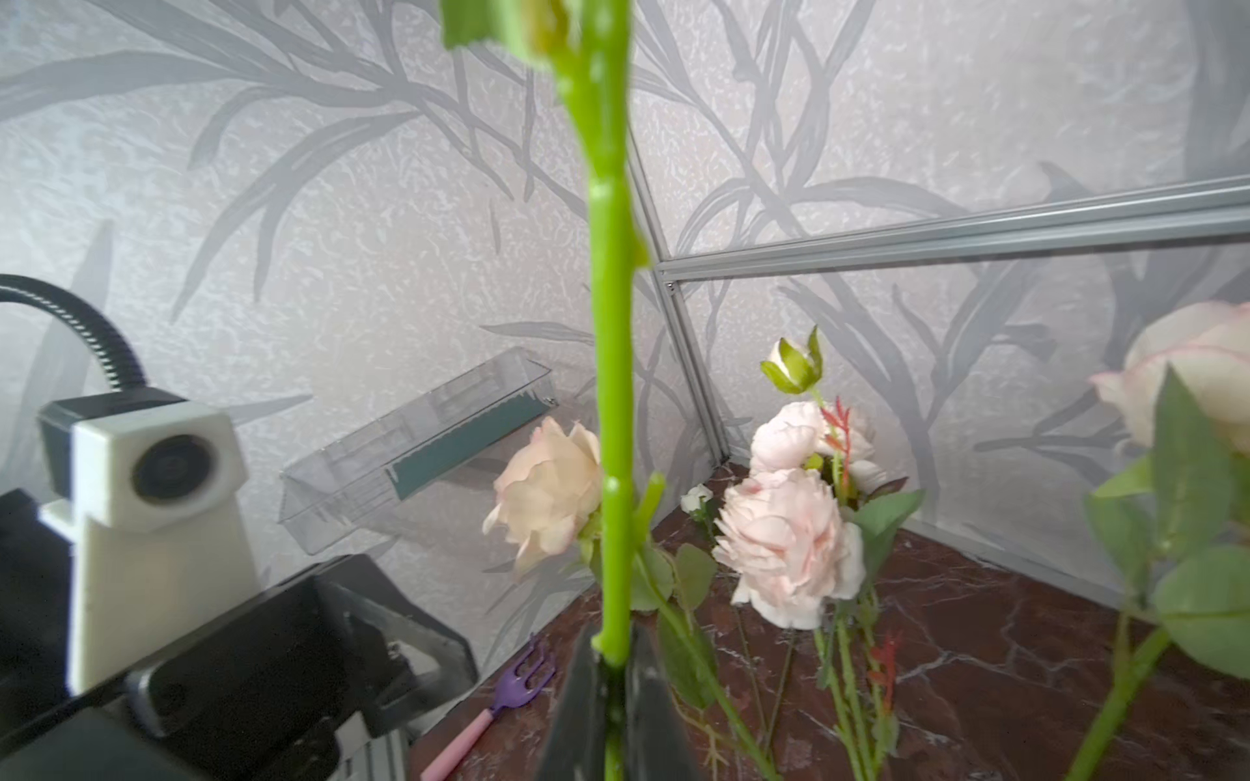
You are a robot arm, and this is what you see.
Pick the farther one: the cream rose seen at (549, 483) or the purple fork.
purple fork
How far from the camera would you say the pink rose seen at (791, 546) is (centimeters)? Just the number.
20.4
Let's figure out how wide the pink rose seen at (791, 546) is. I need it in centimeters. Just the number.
5.7
